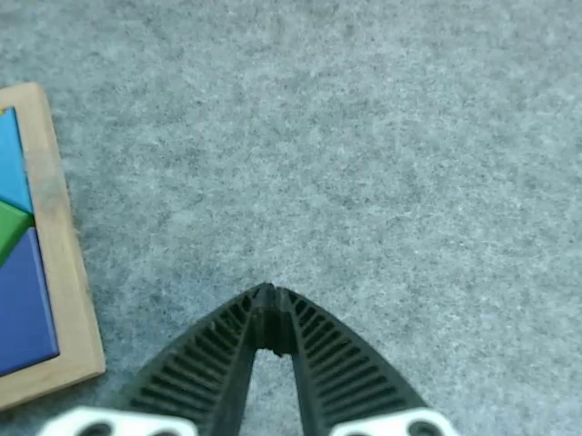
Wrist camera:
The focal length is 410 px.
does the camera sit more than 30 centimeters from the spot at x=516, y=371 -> Nope.
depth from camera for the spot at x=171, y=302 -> 15.0 centimeters.
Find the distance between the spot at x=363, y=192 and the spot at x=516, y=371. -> 8.7 centimeters.
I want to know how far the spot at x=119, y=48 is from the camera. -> 18.5 centimeters.
